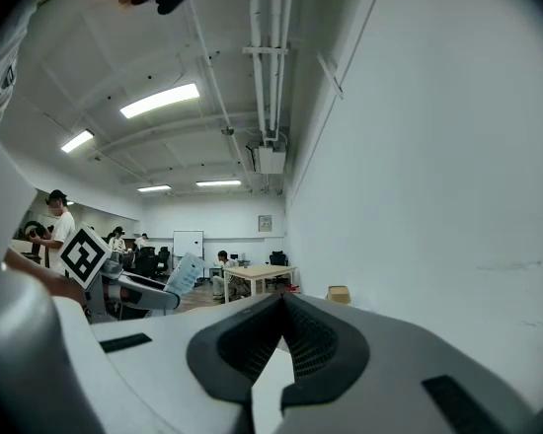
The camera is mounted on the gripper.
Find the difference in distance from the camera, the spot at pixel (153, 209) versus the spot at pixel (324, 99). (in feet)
12.7

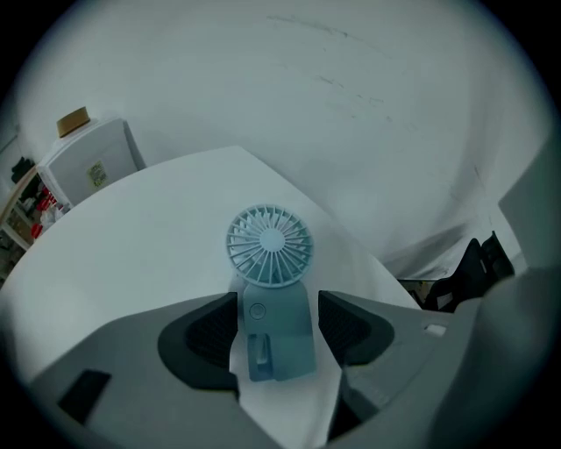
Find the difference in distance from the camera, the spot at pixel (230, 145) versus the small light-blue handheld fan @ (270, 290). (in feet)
0.8

